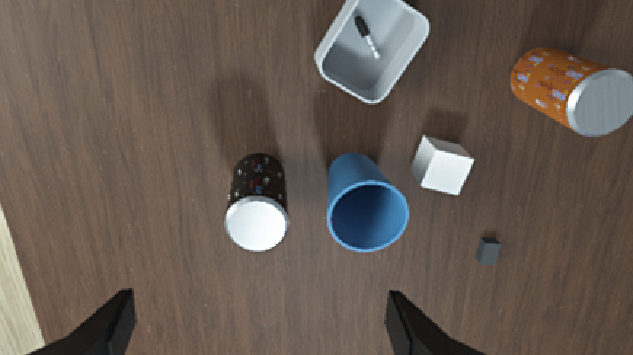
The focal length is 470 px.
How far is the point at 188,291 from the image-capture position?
2.175 ft

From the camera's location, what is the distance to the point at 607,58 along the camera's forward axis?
1.877ft

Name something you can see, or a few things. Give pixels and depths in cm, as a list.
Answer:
- block (441, 165): 55.9 cm
- tray (386, 35): 53.2 cm
- can (258, 202): 47.4 cm
- cup (363, 205): 59.2 cm

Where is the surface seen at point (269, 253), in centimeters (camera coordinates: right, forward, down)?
(-6.5, 64.7, 10.4)

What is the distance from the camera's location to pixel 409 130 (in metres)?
0.587

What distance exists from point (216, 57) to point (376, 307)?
16.56 inches

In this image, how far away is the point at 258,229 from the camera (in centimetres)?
48.7

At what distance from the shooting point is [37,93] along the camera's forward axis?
1.715ft

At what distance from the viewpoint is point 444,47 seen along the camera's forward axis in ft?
1.794

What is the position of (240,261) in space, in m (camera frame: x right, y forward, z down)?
(-0.105, 0.648, 0.115)

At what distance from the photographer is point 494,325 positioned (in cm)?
73.6

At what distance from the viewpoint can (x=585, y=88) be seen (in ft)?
1.487

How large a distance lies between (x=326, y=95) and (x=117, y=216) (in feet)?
1.027
